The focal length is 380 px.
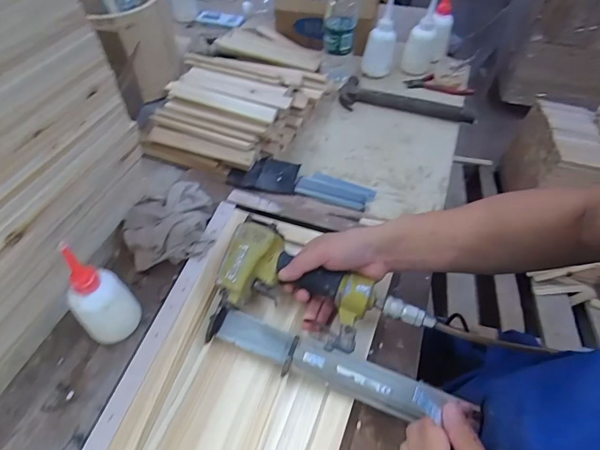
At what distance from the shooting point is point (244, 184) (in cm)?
65.0

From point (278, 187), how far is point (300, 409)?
0.350m

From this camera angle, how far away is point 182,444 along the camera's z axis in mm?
400

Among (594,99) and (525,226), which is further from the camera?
(594,99)

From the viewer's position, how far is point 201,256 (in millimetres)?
539

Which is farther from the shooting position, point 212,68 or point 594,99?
point 594,99

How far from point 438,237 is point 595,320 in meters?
1.084

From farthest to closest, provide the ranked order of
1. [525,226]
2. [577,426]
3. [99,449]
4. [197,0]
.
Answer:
1. [197,0]
2. [525,226]
3. [99,449]
4. [577,426]

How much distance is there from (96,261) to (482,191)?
1553mm

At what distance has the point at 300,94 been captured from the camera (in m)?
0.745

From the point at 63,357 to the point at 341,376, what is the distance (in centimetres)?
34.2

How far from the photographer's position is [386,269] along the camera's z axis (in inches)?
18.31

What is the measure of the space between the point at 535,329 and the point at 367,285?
962 millimetres

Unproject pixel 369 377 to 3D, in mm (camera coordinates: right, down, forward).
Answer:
(75, 165, 415)

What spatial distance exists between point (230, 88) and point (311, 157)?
192 millimetres

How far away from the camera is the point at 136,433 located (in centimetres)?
39.9

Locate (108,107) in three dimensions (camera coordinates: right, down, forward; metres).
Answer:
(-0.245, -0.151, 0.475)

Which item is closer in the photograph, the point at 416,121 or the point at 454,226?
the point at 454,226

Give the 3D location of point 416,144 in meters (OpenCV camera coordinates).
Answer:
(0.220, -0.153, 0.737)

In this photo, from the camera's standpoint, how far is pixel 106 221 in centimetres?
53.3

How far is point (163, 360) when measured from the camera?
0.445m

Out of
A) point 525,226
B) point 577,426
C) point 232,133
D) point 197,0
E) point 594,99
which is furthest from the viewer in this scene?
point 594,99

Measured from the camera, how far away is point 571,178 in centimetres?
115.5
